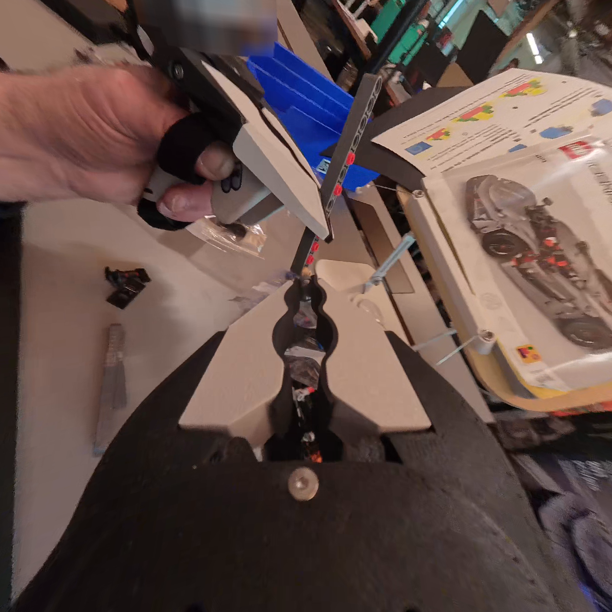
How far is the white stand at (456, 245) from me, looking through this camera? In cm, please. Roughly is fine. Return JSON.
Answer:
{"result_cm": 29}
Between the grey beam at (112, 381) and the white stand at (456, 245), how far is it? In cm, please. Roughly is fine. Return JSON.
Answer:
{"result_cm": 37}
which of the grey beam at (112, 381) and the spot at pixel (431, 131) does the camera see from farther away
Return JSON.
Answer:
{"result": "spot at pixel (431, 131)"}
